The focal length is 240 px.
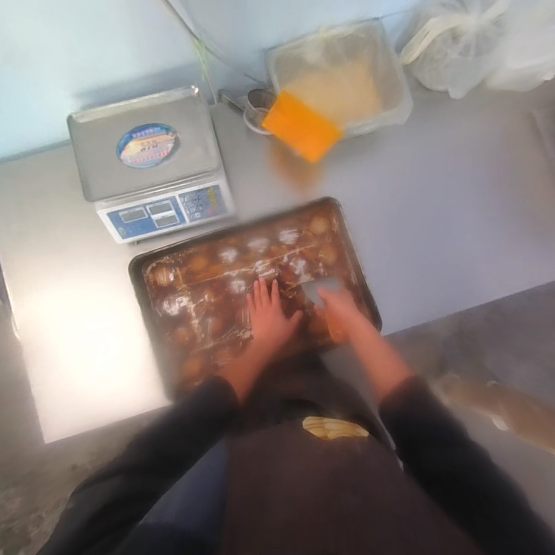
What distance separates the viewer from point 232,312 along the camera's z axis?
69.0 cm

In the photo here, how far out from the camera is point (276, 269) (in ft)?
2.299

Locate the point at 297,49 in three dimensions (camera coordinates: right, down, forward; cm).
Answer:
(5.1, -57.5, 60.8)

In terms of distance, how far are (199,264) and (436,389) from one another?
1.539m

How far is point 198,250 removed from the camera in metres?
0.705

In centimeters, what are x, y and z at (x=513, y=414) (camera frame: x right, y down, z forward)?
(106.2, 61.6, 108.6)

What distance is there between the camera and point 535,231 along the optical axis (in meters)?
0.944

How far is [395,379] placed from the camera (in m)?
0.453

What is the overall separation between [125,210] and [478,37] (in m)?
1.026

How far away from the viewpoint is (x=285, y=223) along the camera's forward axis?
27.43 inches

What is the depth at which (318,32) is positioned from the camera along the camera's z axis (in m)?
0.610

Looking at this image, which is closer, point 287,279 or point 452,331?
point 287,279

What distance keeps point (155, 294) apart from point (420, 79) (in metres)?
1.015

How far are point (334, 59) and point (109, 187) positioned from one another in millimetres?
661

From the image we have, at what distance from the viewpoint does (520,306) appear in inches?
63.33

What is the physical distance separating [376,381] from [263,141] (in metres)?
0.754

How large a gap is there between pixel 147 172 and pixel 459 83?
91.6 cm

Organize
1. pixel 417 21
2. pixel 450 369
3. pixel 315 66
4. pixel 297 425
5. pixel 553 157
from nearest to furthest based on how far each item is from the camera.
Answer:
pixel 297 425, pixel 315 66, pixel 417 21, pixel 553 157, pixel 450 369

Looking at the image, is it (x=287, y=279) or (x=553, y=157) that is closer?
(x=287, y=279)

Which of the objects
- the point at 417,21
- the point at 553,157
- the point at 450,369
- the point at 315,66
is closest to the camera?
the point at 315,66

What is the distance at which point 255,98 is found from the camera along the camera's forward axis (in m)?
0.658

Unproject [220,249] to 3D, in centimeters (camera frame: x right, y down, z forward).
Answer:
(-16.7, -8.2, 70.2)

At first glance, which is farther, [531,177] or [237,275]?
[531,177]
